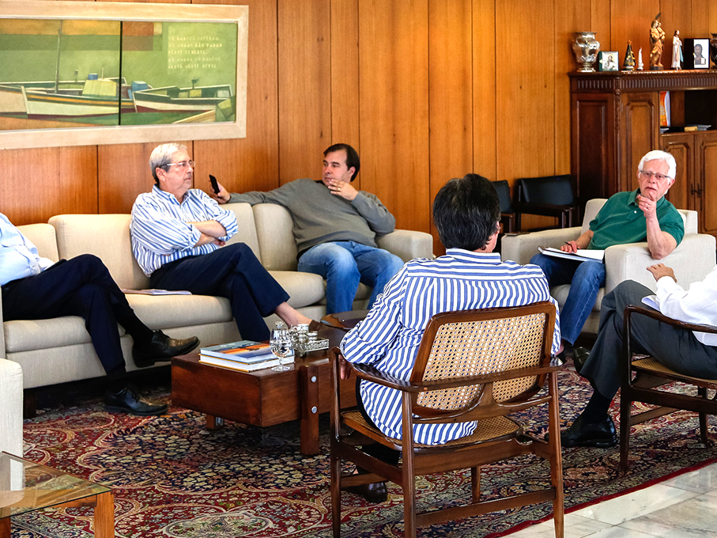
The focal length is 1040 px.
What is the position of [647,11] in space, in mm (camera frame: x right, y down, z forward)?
(2482, -2207, 8902)

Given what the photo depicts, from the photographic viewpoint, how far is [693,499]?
3.54 meters

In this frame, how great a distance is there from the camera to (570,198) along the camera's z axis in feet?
27.1

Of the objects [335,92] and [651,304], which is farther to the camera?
[335,92]

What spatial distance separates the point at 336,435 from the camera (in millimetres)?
3154

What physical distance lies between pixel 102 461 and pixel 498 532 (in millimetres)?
1677

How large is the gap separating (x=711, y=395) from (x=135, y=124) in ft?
11.4

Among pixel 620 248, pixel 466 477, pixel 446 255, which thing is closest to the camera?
pixel 446 255

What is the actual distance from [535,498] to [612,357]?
43.0 inches

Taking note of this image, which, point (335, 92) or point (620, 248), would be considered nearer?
point (620, 248)

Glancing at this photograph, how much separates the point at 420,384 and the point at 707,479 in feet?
5.06

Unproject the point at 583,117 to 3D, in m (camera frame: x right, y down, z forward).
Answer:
(1.81, -1.22, 8.38)

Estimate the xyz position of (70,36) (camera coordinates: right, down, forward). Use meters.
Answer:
(-1.57, -1.27, 5.71)

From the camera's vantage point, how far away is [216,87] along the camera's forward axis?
249 inches

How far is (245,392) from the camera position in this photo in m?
4.07

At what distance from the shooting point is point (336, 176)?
20.7 feet

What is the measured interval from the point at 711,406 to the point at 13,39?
13.0ft

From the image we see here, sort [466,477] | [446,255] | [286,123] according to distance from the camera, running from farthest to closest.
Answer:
[286,123] > [466,477] > [446,255]

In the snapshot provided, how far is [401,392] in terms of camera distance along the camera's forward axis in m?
2.92

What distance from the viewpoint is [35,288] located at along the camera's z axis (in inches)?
189

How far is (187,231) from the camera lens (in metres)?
5.52

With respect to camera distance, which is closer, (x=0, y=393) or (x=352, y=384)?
(x=0, y=393)

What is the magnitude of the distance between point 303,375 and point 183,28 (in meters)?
2.85
